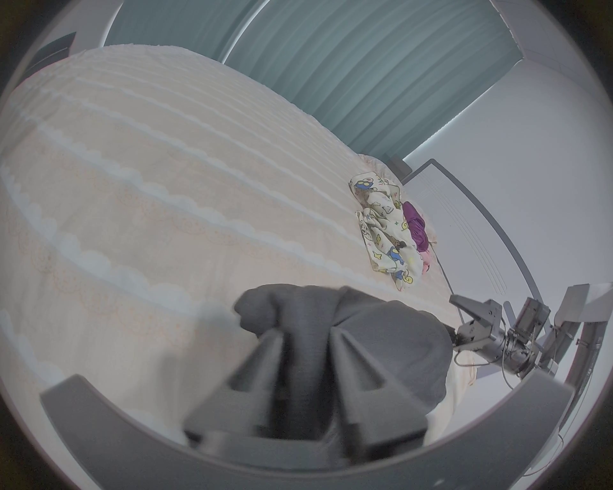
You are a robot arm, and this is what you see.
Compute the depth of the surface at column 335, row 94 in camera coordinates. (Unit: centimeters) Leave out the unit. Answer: 98.7
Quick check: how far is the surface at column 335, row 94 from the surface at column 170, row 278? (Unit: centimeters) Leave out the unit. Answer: 151.7
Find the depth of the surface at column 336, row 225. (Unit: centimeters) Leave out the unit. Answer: 25.7
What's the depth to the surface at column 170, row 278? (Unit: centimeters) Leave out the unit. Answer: 8.6
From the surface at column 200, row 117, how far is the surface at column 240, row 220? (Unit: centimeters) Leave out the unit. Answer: 20.6
